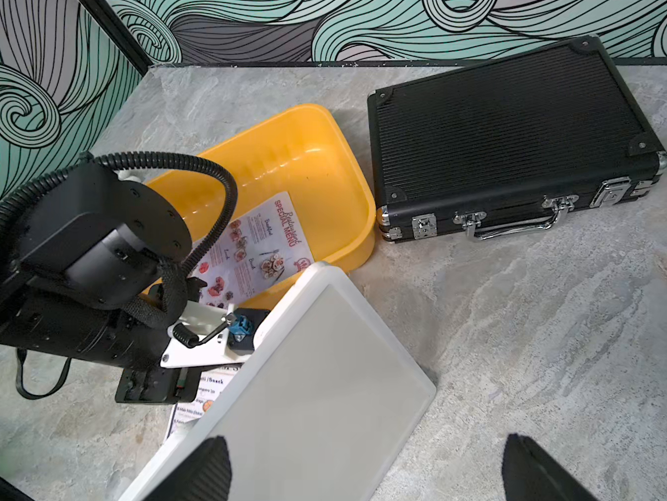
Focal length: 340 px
Q: Suppose the fingers open to 510 mm. Is the black ribbed case at pixel (497, 136) too wide to slip between them? Return JSON.
A: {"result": false}
Q: Would carrying the yellow plastic tray at pixel (291, 154) to the milky-white menu holder at pixel (321, 406) move it farther from the camera or closer to the camera? Return JSON.
A: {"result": "closer"}
Q: The black ribbed case at pixel (497, 136): which way does the milky-white menu holder at pixel (321, 406) have to move to get there, right or left? Return JSON.
A: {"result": "right"}
Q: When the black ribbed case at pixel (497, 136) is moved to the yellow plastic tray at pixel (291, 154), does it go right or left in the photo? Return JSON.
A: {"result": "left"}
Q: Does moving the milky-white menu holder at pixel (321, 406) to where the black ribbed case at pixel (497, 136) is mean moving it farther from the camera or closer to the camera? Return JSON.
A: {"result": "farther"}
Q: If the black ribbed case at pixel (497, 136) is your reference, is the milky-white menu holder at pixel (321, 406) up or down in this image? Return JSON.
A: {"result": "down"}
Q: Judging by the image, which way, down or up, should the milky-white menu holder at pixel (321, 406) go to reach the yellow plastic tray at pixel (291, 154)? Return JSON.
A: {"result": "up"}
